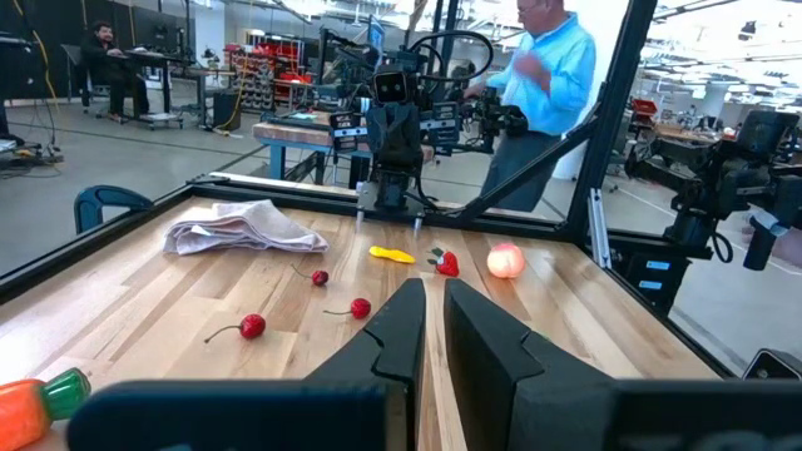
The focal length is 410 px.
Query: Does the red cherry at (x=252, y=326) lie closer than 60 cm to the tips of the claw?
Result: yes
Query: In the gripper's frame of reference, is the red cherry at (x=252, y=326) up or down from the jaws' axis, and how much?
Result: down: 15.3 cm
